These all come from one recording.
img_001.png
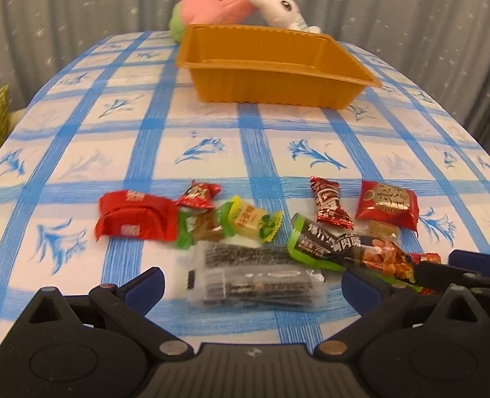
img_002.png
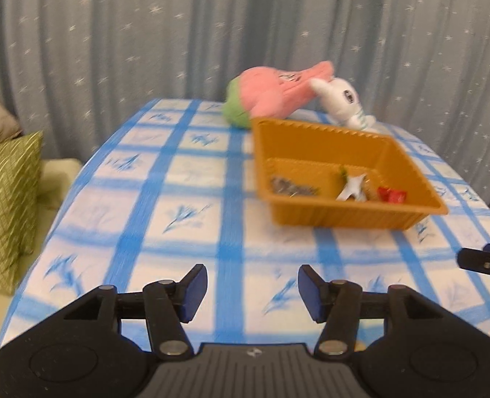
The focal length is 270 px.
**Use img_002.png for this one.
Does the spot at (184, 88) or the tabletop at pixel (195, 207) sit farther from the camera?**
spot at (184, 88)

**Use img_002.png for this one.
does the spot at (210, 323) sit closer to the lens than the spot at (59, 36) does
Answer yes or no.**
yes

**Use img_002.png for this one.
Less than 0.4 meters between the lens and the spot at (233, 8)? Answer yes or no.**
no

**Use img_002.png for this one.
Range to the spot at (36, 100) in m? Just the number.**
0.703

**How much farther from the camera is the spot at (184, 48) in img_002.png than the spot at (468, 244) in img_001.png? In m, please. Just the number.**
0.445

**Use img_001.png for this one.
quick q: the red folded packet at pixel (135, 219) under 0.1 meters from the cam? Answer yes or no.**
no

